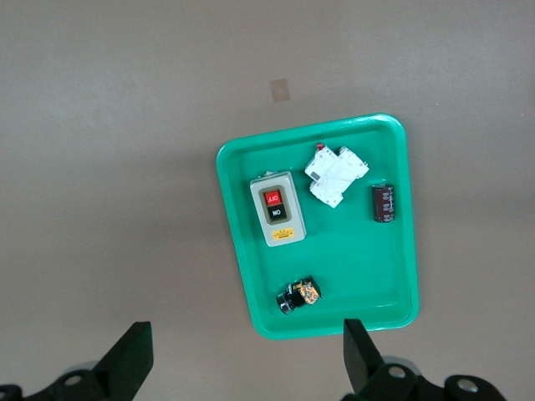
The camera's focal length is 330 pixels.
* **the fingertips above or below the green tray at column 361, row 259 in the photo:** below
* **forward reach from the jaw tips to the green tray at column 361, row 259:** 33.8 cm
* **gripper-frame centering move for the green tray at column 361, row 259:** 15.2 cm right, 5.4 cm down
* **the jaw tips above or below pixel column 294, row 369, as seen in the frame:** above
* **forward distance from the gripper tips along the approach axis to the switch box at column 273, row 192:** 28.2 cm
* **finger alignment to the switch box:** 1.5 cm right, 5.3 cm up
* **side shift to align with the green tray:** 15.2 cm right
